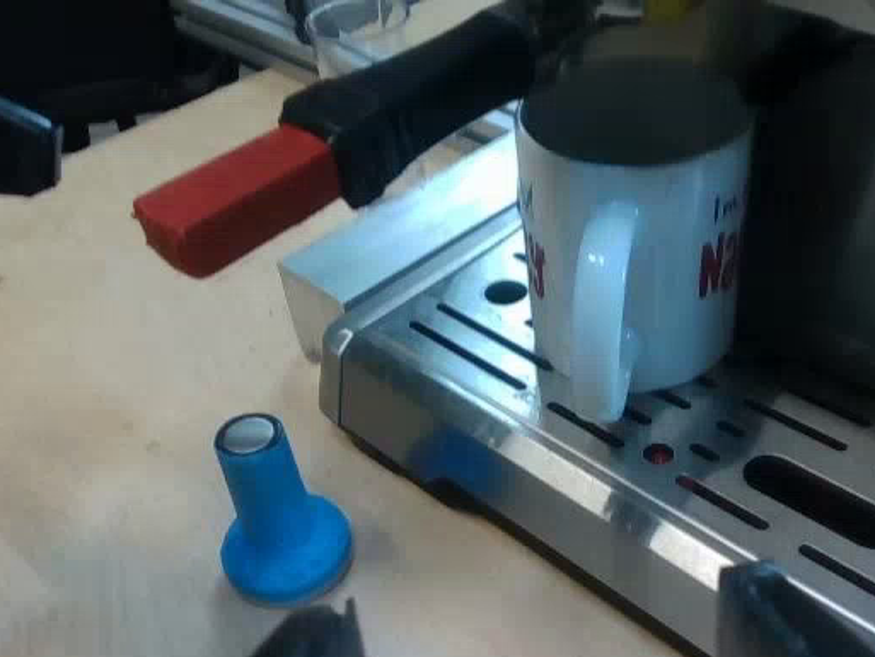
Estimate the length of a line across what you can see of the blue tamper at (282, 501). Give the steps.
Physical span ≈ 7.2 cm
Opposite edges: (278, 420), (289, 603)
Span in pixels = √((289 - 278)² + (603 - 420)²) = 183 px
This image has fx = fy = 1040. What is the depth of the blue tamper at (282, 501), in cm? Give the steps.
Distance from the camera = focal length · physical span / span in pixels = 1040 · 7.2 / 183 = 40.9 cm
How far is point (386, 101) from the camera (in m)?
0.27
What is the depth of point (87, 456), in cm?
47.1
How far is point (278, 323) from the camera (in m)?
0.53
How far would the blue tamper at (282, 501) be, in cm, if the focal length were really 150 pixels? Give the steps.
Distance from the camera = focal length · physical span / span in pixels = 150 · 7.2 / 183 = 5.9 cm
